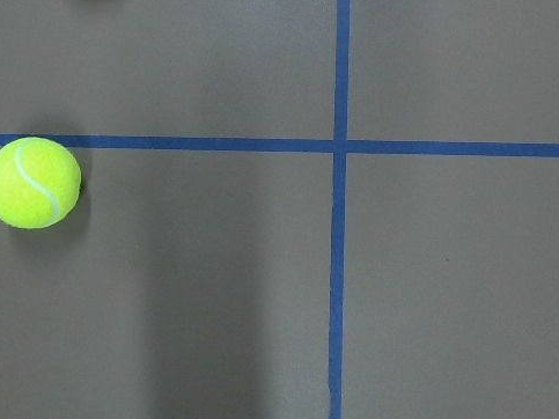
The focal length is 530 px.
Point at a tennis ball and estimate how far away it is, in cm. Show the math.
Position in the image: (31, 178)
Endpoints: (31, 137), (31, 228)
Span in the image = 228 − 137 = 91 px
Physical span ≈ 6.6 cm
Depth = focal length × physical span / span in the image = 530 × 6.6 / 91 = 38.4 cm
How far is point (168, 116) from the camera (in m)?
0.43
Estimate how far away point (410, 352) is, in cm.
39.8
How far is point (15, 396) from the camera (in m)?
0.42
